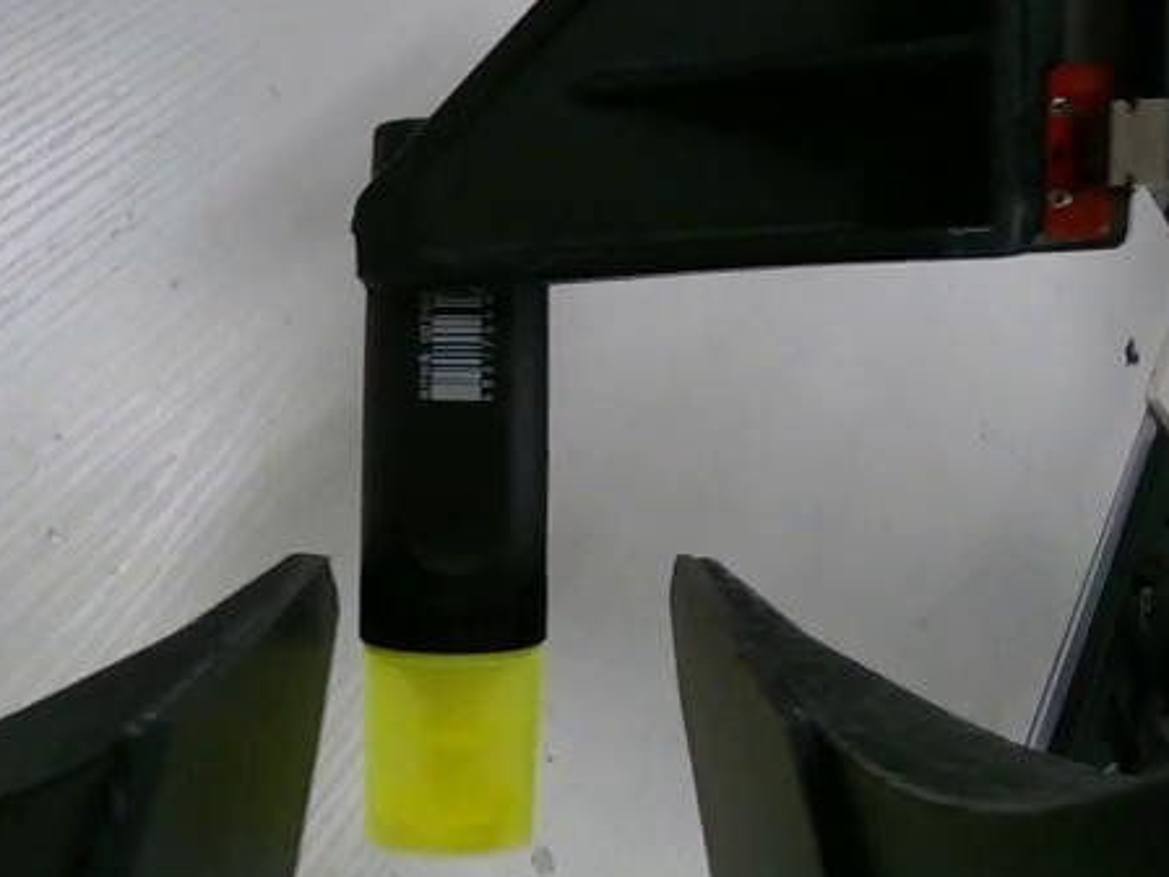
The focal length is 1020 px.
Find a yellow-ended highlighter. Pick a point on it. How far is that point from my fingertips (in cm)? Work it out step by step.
Where the fingertips would meet: pixel (498, 576), depth ≈ 14.9 cm
Yellow-ended highlighter: pixel (454, 592), depth ≈ 14.3 cm
Forward = object depth − fingertip depth = 14.3 − 14.9 = -0.6 cm
Right of the fingertips ≈ -0.6 cm
Down from the fingertips ≈ 0.2 cm
Straight-line distance = √(forward² + right² + down²) = √((-0.6)² + (-0.6)² + 0.2²) = 0.9 cm
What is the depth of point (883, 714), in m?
0.086
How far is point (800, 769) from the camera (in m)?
0.079
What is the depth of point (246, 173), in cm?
25.3
